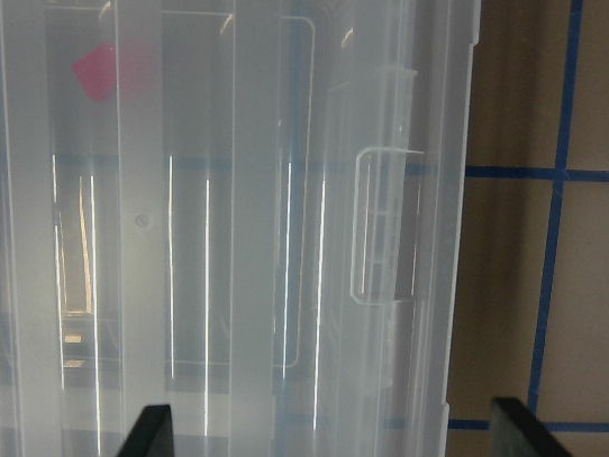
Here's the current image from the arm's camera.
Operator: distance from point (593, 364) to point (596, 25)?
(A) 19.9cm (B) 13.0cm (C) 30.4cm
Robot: (C) 30.4cm
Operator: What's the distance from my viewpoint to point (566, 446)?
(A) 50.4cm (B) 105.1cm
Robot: (A) 50.4cm
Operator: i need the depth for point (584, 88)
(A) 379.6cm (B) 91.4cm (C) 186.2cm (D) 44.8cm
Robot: (D) 44.8cm
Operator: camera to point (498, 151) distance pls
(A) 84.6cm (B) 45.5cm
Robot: (B) 45.5cm
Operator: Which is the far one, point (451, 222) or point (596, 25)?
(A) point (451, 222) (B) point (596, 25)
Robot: (B) point (596, 25)
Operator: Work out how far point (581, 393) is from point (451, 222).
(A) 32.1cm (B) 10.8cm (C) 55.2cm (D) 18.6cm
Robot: (A) 32.1cm
